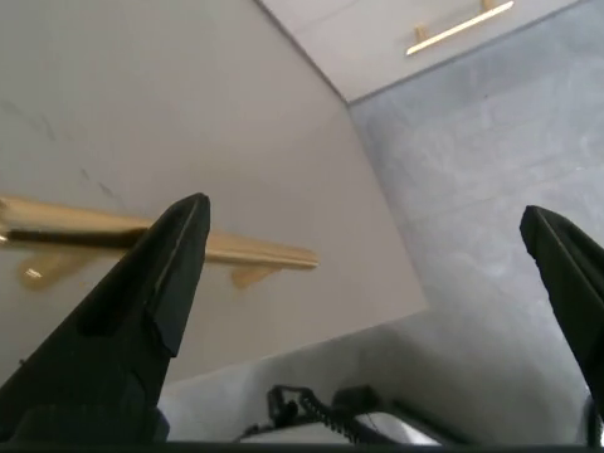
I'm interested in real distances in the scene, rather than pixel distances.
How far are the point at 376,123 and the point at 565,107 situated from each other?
343 mm

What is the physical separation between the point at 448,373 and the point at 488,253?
221 millimetres

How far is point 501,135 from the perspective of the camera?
712mm

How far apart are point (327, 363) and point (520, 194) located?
475 mm

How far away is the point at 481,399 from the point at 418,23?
23.90 inches

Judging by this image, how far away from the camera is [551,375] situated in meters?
0.630

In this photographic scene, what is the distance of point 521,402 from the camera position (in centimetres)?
64.5

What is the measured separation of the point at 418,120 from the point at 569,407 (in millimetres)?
562

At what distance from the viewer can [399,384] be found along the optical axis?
0.736 m

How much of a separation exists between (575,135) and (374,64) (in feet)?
1.192

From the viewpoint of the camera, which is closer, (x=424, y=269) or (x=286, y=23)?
(x=286, y=23)

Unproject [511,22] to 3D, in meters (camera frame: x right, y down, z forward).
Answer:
(0.332, -0.324, 0.620)

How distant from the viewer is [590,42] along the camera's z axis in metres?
0.657

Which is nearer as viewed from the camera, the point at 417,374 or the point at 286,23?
the point at 286,23

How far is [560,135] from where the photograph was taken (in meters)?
0.666

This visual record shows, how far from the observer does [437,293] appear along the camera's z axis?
72.8cm

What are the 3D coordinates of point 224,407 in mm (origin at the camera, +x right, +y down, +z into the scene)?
(-162, 383, 889)

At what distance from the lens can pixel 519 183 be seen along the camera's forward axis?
68.9 cm

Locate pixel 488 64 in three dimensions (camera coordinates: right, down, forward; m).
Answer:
(0.348, -0.302, 0.735)

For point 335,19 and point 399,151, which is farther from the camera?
point 399,151

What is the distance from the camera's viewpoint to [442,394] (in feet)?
2.302
